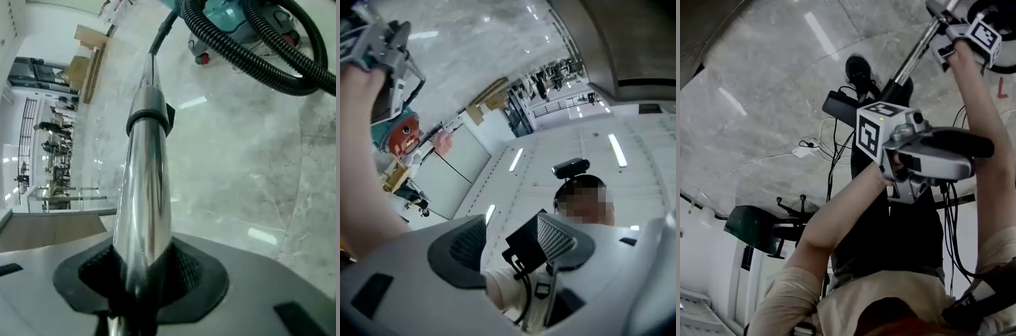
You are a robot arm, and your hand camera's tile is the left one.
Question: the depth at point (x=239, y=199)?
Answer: 32.4 cm

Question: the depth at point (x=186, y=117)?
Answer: 47.2 cm

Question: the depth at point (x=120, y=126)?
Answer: 96.6 cm

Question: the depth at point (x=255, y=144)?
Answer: 29.8 cm

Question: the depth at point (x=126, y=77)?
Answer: 96.9 cm

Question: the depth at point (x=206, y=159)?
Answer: 40.6 cm

